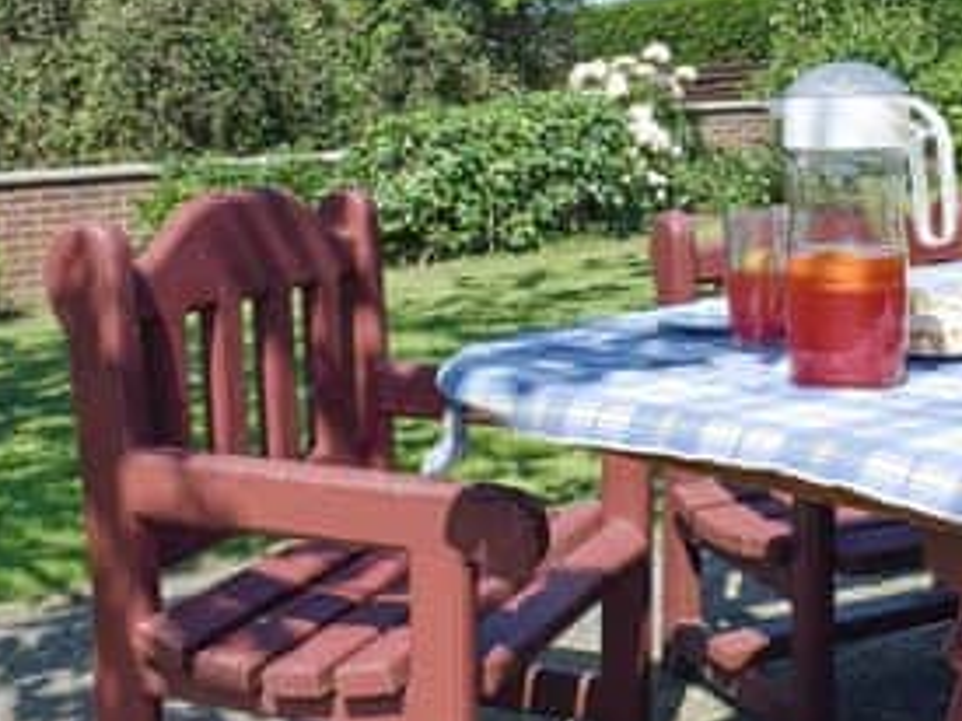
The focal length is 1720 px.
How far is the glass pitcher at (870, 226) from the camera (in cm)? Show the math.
Endpoints: (866, 62), (878, 388)
True span ~ 36.9 cm
Span in the image = sqrt((878 - 866)**2 + (388 - 62)**2) = 326 px
Depth = focal length * true span / span in the image = 1720 * 36.9 / 326 = 194.7 cm
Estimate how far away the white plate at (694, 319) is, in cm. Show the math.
Endpoints: (659, 316), (729, 316)
True span ~ 10.3 cm
Span in the image = 729 - 659 = 70 px
Depth = focal length * true span / span in the image = 1720 * 10.3 / 70 = 253.1 cm
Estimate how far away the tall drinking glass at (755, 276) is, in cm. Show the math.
Endpoints: (755, 207), (755, 347)
True span ~ 18.5 cm
Span in the image = 347 - 207 = 140 px
Depth = focal length * true span / span in the image = 1720 * 18.5 / 140 = 227.3 cm
